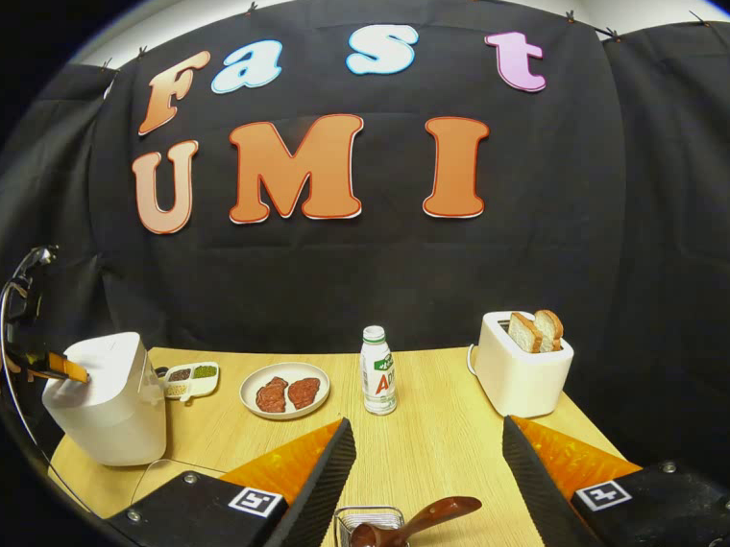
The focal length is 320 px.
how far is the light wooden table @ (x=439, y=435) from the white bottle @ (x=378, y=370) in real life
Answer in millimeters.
I get 164 millimeters.
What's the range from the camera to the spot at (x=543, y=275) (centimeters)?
The spot at (x=543, y=275) sits about 74.0 centimeters away.
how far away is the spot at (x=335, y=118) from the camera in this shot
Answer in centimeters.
About 67.4 centimeters from the camera.
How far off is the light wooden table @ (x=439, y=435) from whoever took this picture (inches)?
Approximately 17.2 inches.
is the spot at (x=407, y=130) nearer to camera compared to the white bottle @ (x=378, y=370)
No.
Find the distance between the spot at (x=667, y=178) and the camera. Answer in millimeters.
Looks like 451 millimeters.
